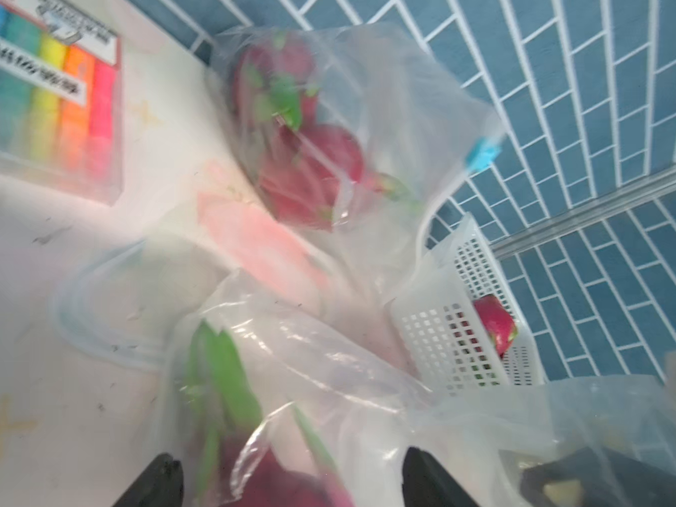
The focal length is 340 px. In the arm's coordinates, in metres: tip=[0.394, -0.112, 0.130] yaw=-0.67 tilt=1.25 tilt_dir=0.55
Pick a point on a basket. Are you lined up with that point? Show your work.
Basket: at (435, 318)
Going straight down, the gripper lands at: (113, 487)
Offset right in the image ≈ 0.308 m
Offset up in the image ≈ 0.179 m
Image right, in the arm's axes = (cos(yaw), sin(yaw)) = (cos(-0.67), sin(-0.67)) = (0.784, -0.621)
Image up, in the arm's axes = (-sin(yaw), cos(yaw)) = (0.621, 0.784)
Move = offset right · image right + offset up · image up = 0.308 · (0.784, -0.621) + 0.179 · (0.621, 0.784) = (0.353, -0.051) m
Target = tip + move = (0.394, -0.112) + (0.353, -0.051) = (0.747, -0.163) m
Distance to move = √(0.353² + (-0.051)²) = 0.357 m
Lined up (within 0.02 m)? 0.357 ≥ 0.02, so no
